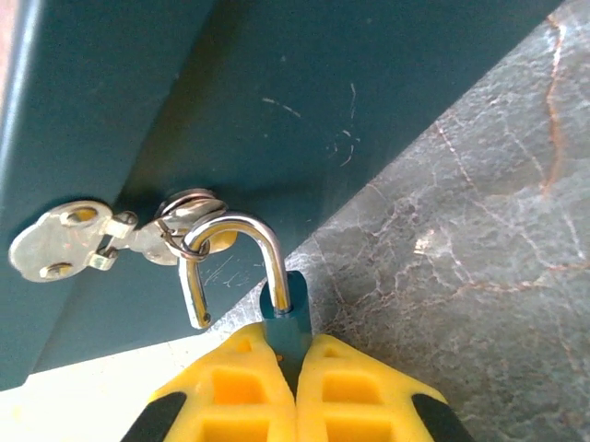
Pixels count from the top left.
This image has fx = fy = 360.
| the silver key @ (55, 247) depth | 0.058 m |
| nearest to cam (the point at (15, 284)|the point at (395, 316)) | The point at (15, 284) |
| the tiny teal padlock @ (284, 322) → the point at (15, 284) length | 0.050 m |
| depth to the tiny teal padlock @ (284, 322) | 0.077 m |
